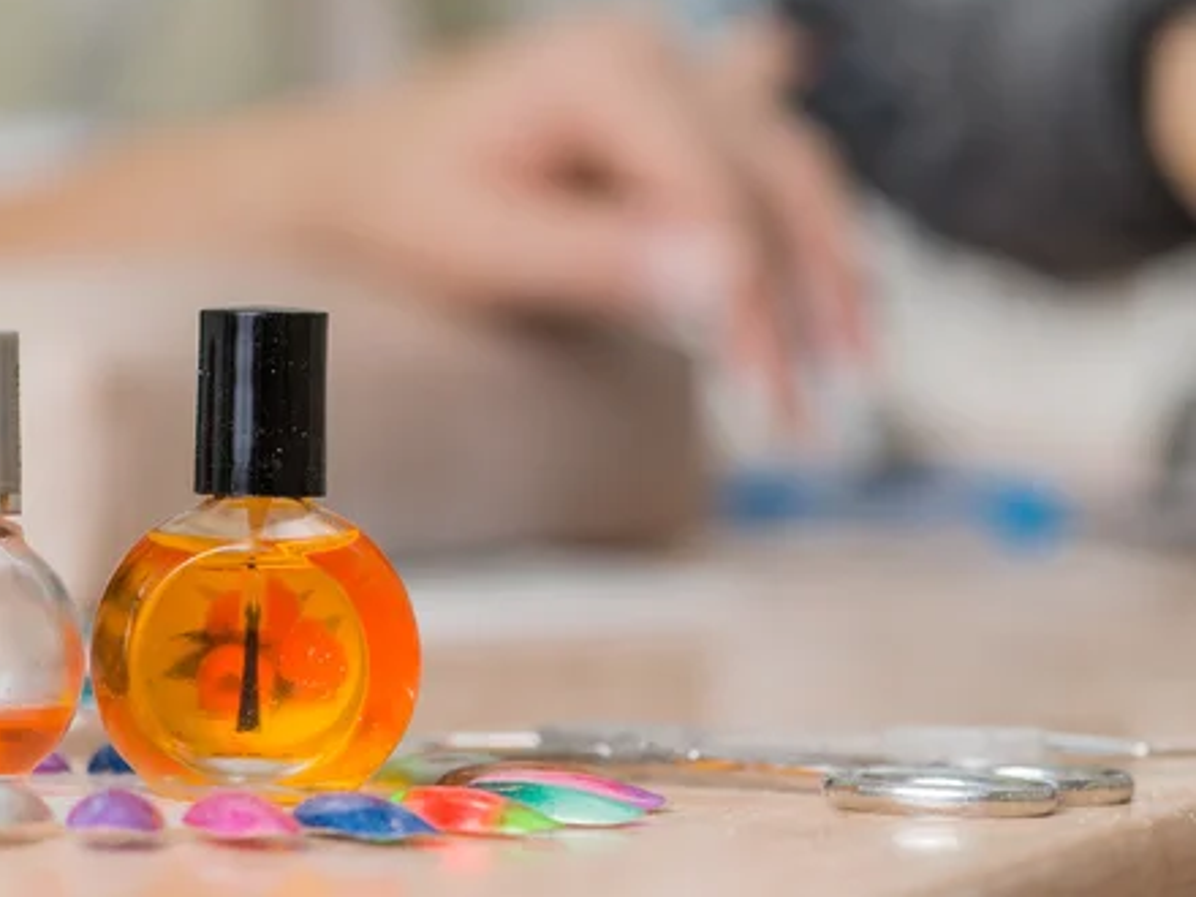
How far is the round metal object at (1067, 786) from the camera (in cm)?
66.8
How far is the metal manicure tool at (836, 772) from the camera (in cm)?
71.8
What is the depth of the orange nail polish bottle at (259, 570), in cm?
65.7
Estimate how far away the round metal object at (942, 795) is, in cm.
66.3
